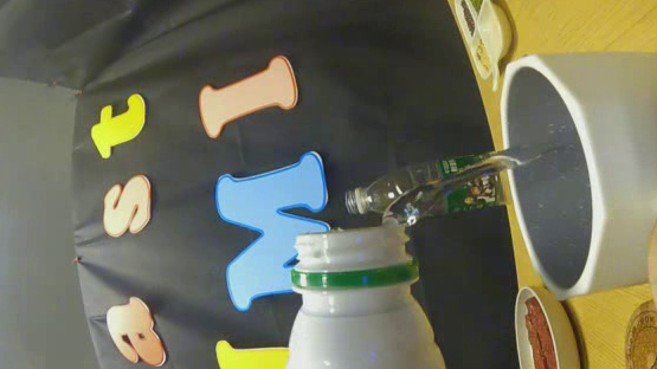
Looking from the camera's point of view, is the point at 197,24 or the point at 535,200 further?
the point at 197,24

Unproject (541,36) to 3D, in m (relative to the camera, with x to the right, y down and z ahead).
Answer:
(0.193, -0.178, 0.312)

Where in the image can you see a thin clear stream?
(435, 193)

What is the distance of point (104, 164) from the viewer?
100.7 cm

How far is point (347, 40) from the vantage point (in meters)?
0.819

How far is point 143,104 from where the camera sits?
97.9 centimetres

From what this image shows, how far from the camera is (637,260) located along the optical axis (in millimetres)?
70

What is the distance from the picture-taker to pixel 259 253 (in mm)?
821

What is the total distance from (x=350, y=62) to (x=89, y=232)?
89.3cm

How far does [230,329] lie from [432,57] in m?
0.818

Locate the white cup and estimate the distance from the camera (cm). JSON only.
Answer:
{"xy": [651, 164], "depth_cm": 6.5}

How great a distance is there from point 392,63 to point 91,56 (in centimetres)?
88.2

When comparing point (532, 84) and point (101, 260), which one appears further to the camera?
point (101, 260)

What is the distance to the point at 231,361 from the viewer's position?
2.643ft

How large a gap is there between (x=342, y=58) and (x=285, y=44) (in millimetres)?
150

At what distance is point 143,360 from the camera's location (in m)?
0.889

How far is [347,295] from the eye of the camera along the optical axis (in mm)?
96

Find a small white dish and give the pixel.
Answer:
[552, 354]

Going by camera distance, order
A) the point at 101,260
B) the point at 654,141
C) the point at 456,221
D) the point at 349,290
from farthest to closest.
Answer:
the point at 101,260, the point at 456,221, the point at 349,290, the point at 654,141

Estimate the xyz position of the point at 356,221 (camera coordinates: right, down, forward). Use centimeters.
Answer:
(5.6, 8.4, 76.4)
